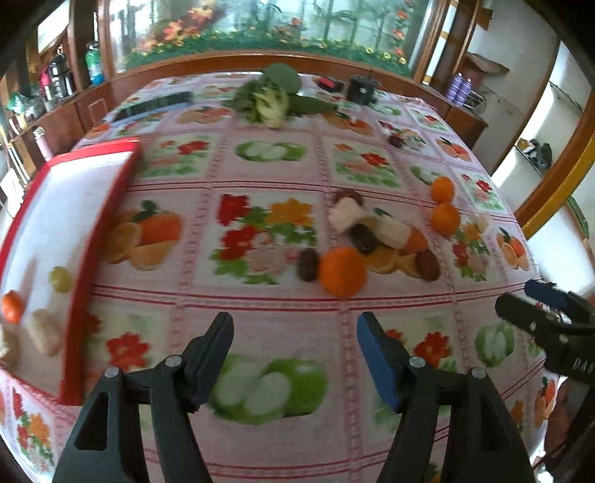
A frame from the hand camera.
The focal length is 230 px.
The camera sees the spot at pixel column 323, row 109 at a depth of 33.4 centimeters.
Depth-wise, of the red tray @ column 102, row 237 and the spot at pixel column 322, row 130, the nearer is the red tray @ column 102, row 237.
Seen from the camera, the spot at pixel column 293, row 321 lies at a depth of 15.6 centimeters.
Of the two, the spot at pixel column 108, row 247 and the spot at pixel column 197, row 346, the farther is the spot at pixel column 108, row 247.
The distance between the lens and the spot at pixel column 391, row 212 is 22.7 centimeters.
